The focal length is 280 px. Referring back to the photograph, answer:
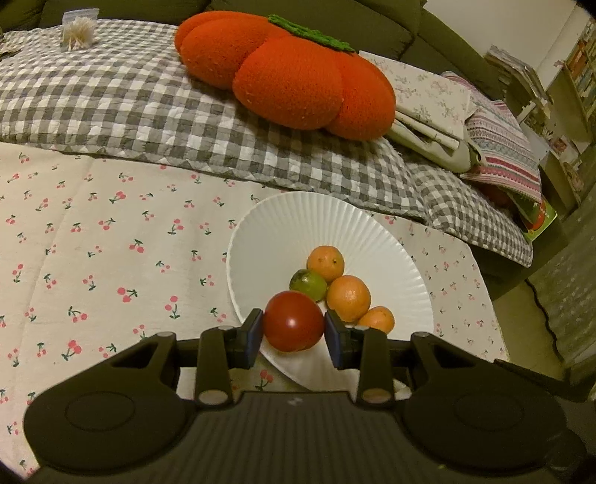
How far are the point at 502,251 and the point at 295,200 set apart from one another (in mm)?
591

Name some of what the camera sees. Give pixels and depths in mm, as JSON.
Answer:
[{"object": "red tomato", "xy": [294, 325], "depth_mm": 140}]

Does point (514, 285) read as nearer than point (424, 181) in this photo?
No

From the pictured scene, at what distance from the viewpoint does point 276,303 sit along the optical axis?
0.488ft

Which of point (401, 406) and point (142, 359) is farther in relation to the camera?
point (142, 359)

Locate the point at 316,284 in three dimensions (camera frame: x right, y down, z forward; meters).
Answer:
(0.018, 0.029, 0.238)

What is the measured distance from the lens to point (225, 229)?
0.266 metres

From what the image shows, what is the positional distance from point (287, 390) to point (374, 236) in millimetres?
192

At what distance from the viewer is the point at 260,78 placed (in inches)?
9.95

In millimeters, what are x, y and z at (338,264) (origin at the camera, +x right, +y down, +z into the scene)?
(40, 13, 256)

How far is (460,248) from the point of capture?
0.429m

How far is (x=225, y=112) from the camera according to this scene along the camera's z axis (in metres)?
0.296

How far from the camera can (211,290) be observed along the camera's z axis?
8.78 inches

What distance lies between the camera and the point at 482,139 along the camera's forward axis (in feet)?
1.693

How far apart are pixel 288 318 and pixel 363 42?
0.806 m

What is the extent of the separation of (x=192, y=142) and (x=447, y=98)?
57.2 centimetres

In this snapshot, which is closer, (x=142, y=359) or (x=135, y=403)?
(x=135, y=403)

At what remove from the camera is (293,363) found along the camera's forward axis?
0.179 meters
